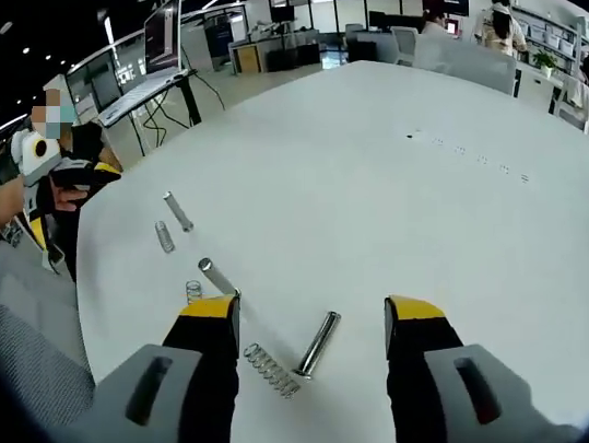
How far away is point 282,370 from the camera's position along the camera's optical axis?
15.3cm

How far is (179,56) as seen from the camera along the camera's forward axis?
0.446m

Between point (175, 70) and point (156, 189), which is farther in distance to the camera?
point (175, 70)

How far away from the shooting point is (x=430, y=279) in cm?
18.3

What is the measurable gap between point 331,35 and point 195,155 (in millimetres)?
5246

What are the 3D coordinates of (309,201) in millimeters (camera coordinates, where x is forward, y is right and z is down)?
(285, 19, -24)

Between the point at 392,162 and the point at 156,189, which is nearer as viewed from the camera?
the point at 392,162

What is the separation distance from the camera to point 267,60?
383.5 cm

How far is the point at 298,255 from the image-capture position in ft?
0.762

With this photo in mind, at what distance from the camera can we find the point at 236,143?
0.443 m

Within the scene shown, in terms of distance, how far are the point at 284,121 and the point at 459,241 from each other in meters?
0.423

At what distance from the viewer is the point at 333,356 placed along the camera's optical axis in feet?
0.512

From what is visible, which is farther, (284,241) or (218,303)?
(284,241)

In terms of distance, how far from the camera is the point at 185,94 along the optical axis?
0.727 m

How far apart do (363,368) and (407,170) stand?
0.266 meters

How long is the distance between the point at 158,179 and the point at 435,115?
2.046 feet

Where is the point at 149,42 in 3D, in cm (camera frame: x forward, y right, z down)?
(51.4, -53.3, -62.2)

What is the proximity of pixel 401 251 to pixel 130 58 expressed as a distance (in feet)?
18.983

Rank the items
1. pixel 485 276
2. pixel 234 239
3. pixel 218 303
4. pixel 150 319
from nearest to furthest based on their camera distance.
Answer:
pixel 218 303 < pixel 485 276 < pixel 150 319 < pixel 234 239

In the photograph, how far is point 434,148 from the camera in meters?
0.333

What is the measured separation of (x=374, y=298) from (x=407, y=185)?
168 millimetres

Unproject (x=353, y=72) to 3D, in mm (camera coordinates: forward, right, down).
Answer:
(713, 215, -548)

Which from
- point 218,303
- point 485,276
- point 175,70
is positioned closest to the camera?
point 218,303
